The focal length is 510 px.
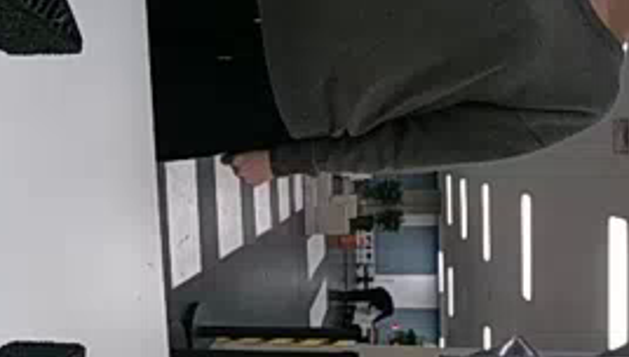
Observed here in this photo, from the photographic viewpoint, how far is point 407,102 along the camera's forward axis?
2.686 feet

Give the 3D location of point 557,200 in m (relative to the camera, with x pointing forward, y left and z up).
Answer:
(5.211, -2.370, -0.224)

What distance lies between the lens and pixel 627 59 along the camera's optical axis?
12.187 feet

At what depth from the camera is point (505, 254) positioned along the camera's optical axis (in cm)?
723.8

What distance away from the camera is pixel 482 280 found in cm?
893.1

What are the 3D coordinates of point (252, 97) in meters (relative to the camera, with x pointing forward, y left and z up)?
(0.822, 0.102, 0.130)

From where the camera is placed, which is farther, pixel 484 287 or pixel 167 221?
pixel 484 287

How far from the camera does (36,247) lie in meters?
0.38

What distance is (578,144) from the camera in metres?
4.63

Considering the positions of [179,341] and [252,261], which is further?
[252,261]

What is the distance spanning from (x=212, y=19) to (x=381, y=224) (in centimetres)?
1331.2

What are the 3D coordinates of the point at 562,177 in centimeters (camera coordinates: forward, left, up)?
(504.9, -233.6, 0.7)

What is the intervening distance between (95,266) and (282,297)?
471.6 centimetres

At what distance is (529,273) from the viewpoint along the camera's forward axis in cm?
613.3

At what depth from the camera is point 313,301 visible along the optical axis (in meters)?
7.13

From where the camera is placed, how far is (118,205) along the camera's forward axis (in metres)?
0.51

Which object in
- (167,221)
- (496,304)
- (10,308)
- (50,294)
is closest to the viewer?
(10,308)

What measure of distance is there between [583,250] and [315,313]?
3815 mm

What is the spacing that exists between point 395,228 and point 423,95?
43.564 ft

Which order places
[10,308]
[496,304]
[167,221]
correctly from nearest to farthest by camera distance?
[10,308] < [167,221] < [496,304]

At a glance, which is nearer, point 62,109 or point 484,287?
point 62,109

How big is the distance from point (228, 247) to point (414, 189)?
10966 mm

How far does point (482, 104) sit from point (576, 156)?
170.19 inches
